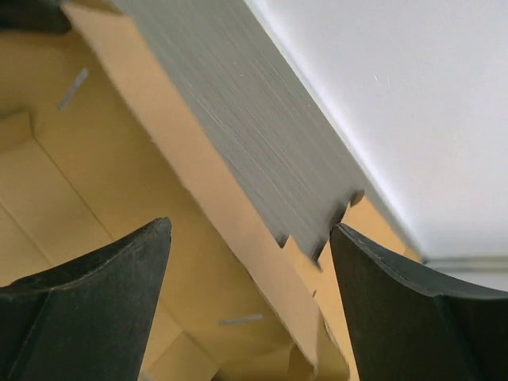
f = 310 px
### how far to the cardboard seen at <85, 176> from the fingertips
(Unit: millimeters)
223

